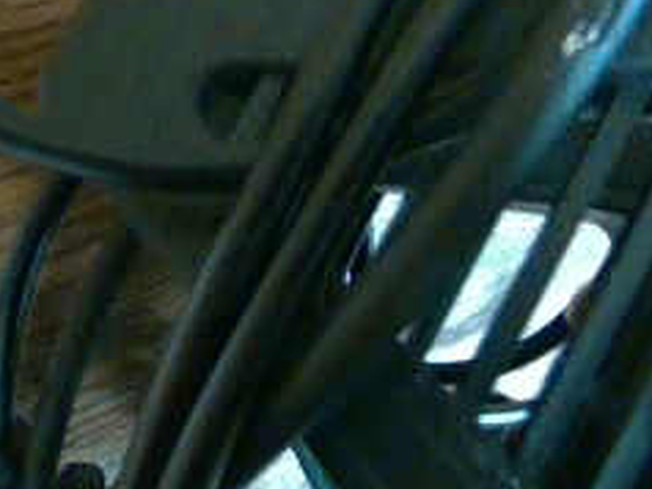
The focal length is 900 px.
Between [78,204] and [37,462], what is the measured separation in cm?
3.3

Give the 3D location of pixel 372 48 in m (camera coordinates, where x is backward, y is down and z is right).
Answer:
(-0.072, -0.015, 0.003)

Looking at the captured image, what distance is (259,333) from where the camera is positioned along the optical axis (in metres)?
0.07

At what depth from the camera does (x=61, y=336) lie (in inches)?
4.36

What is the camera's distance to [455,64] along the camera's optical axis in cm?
7.1

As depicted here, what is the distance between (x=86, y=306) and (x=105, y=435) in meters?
0.02

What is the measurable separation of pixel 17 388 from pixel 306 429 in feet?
0.18

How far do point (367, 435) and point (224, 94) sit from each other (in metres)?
0.03

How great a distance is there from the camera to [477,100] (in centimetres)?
7.1

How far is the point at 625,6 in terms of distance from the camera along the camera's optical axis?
0.07m

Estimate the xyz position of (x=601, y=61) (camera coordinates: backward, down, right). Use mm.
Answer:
(-66, -13, 18)

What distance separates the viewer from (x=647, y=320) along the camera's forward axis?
0.07 metres

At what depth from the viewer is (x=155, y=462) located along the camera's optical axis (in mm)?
73

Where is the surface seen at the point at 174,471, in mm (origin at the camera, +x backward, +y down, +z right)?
(-72, 18, -12)

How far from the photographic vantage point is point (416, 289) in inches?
2.63

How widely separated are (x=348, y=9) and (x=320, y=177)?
0.01 meters

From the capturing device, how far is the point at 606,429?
2.68 inches
